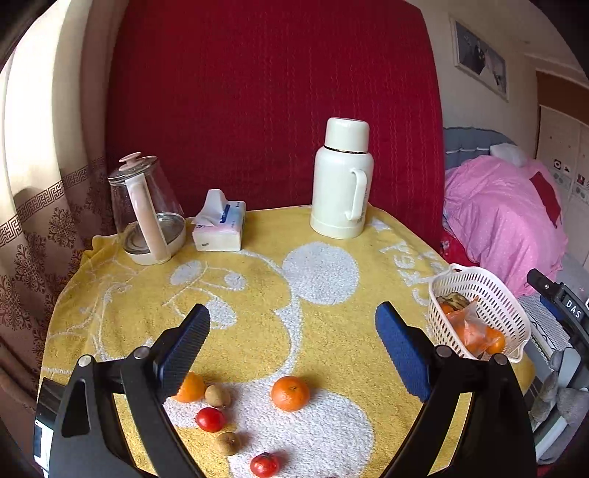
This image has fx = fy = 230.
the point at (x=288, y=201) depth value ... 987 millimetres
the point at (x=161, y=143) depth value ... 790 millimetres
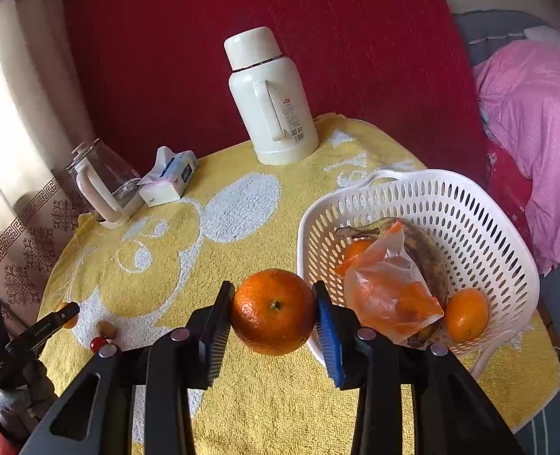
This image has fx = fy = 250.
the point at (x=204, y=336) depth value ... 76 millimetres
the point at (x=300, y=314) depth value ... 97 millimetres
